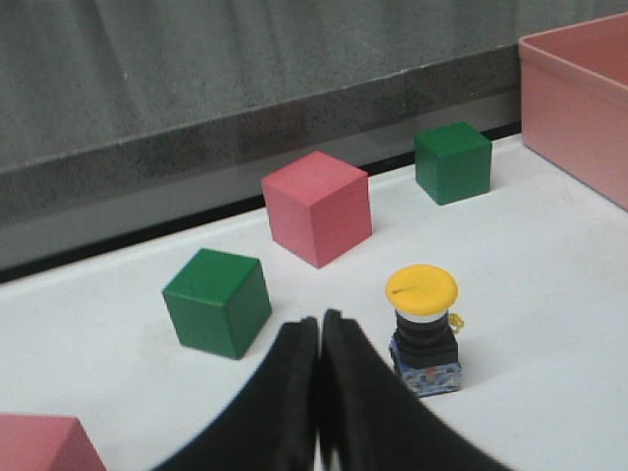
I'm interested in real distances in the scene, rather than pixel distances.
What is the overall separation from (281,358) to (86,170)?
0.40 meters

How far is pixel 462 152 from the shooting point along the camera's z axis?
471mm

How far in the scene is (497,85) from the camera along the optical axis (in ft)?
1.76

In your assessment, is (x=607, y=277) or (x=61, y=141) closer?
(x=607, y=277)

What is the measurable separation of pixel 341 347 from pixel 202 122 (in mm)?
389

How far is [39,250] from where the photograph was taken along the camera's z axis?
1.617ft

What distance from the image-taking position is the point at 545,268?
41.4cm

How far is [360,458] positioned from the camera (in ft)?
0.23

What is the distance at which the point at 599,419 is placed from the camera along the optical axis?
1.027 ft

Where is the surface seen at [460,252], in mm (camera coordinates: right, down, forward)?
(113, 13, 443)

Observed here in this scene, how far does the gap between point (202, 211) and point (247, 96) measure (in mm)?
111

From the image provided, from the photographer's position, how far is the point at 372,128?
520 mm

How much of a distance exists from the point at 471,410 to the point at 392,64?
315 millimetres

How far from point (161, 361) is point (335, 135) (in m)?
0.24

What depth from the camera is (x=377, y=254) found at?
1.493 feet

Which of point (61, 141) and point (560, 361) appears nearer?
point (560, 361)

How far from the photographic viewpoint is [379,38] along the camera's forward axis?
0.58m

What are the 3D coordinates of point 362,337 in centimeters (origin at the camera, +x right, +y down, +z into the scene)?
(0.9, 1.9, 11.1)

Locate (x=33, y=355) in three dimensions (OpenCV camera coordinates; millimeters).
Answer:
(-197, 85, 414)

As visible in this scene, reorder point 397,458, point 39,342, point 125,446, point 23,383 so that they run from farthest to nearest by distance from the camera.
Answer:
point 39,342 → point 23,383 → point 125,446 → point 397,458

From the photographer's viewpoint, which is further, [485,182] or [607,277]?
[485,182]

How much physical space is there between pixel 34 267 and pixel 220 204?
16.5cm

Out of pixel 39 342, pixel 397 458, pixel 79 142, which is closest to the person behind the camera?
pixel 397 458
